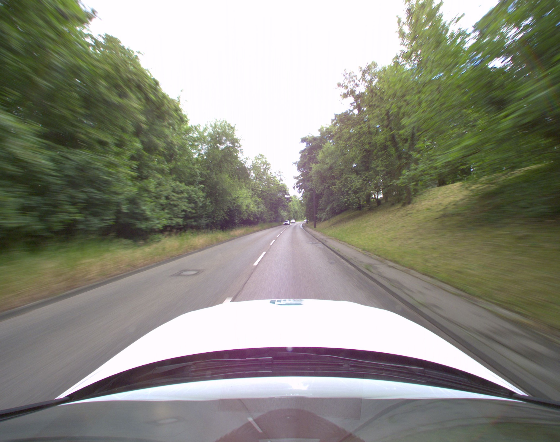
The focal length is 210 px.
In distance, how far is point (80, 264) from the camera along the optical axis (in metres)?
5.05

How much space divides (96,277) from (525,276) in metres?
9.02

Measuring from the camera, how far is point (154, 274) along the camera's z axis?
6.09 meters

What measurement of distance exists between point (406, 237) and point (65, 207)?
1164 cm

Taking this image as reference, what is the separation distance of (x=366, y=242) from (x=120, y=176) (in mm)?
10632

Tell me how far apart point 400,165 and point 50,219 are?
17109mm

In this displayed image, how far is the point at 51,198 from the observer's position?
5300mm

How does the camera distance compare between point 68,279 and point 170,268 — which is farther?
point 170,268

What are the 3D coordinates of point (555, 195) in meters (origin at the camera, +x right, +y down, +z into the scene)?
(6.90, -0.60, 5.33)

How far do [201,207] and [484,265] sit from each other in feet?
50.1

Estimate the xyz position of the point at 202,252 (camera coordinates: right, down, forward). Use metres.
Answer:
(-3.95, 1.57, 10.16)

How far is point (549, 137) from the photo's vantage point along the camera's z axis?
4.95 m

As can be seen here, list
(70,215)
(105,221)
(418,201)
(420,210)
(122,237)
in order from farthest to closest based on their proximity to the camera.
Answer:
(418,201), (420,210), (122,237), (105,221), (70,215)

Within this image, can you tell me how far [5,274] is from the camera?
12.3 ft

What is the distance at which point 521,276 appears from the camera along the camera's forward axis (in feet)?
12.3

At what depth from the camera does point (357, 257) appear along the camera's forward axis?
7787mm

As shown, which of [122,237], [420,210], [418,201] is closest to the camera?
[122,237]

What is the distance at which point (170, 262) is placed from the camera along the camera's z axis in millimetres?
7835

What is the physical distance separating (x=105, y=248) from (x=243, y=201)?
1539cm

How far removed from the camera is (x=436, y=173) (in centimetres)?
827

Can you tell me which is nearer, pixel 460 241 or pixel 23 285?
pixel 23 285

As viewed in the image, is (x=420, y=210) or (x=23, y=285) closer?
(x=23, y=285)

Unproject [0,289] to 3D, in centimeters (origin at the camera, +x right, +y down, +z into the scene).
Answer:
(-482, 116, 356)
